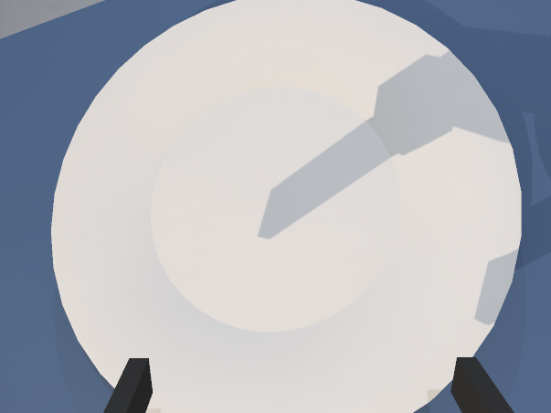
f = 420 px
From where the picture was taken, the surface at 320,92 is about 8.3 inches away.
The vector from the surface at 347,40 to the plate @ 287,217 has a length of 3.6 inches.
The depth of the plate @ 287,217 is 7.7 inches.
